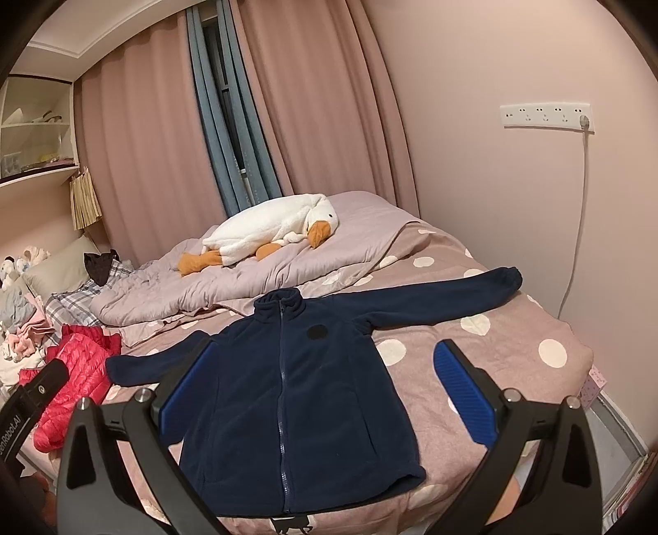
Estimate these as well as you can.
The white plush goose at (271, 230) has a depth from the camera of 93 cm.
The depth of the navy fleece jacket at (288, 382) exceeds that of the surface at (270, 471) by 16 cm.
The camera is separated from the surface at (536, 273) by 76 cm.
Measured from the camera, the surface at (139, 321) is 79 cm away.
Going straight from the surface at (255, 61) to the white plush goose at (271, 230) covers 115 cm.
The scene depth at the surface at (278, 361) is 49 cm.
